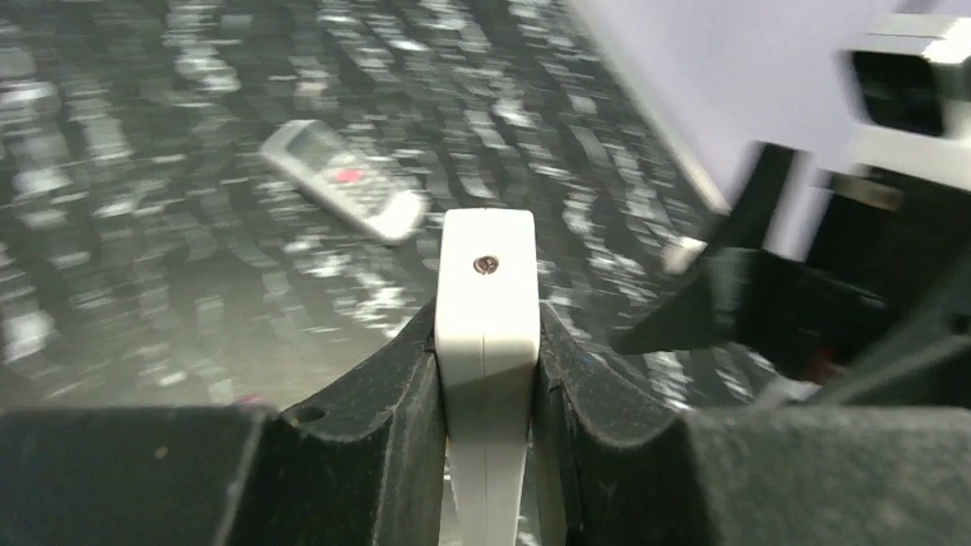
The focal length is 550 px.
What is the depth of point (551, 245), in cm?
58.2
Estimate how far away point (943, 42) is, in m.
0.200
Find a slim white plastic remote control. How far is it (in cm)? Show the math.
Position in the image: (306, 151)
Endpoints: (277, 131), (415, 229)
Size in the image = √((415 − 277)² + (229 − 131)²) = 169 px
Actual size ≈ 14.9 cm
Depth = focal length × actual size ÷ size in the image = 550 × 14.9 ÷ 169 = 48.5 cm
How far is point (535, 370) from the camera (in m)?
0.112
